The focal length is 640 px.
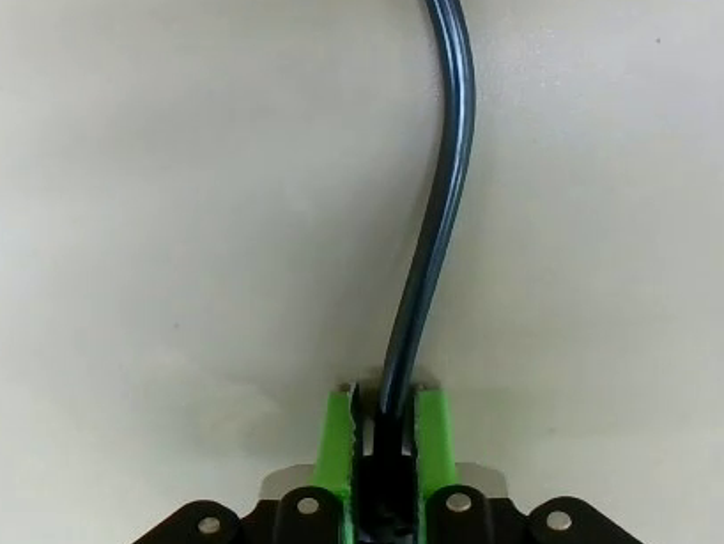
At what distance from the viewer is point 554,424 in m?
0.158

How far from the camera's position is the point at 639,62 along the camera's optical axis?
12.4cm

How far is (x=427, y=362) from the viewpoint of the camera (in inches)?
6.03

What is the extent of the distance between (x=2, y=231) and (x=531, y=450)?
0.150 m

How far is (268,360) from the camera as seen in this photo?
156 mm

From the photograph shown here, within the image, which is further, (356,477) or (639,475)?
(639,475)

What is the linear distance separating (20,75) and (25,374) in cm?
8.3

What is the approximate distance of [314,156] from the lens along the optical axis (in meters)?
0.136

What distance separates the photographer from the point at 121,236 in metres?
0.146

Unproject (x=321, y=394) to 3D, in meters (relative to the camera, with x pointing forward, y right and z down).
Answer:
(0.158, -0.010, 0.031)

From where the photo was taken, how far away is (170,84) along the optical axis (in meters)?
0.132

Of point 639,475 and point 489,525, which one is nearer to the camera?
point 489,525

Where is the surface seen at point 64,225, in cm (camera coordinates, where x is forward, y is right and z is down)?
(14.6, -7.3, -1.1)

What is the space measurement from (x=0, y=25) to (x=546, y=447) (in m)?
0.174

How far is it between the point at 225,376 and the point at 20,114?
83 millimetres

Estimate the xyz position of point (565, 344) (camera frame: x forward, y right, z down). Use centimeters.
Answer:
(14.9, 4.9, 1.8)

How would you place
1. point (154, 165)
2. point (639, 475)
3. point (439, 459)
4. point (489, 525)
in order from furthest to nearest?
point (639, 475), point (154, 165), point (439, 459), point (489, 525)

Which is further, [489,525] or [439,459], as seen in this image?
[439,459]

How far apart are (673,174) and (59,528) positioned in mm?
210

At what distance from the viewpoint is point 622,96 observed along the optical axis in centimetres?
12.7

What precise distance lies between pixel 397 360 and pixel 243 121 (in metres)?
0.064

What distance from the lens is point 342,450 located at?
0.121m

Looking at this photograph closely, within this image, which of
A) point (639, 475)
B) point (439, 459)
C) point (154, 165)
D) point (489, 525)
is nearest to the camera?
point (489, 525)
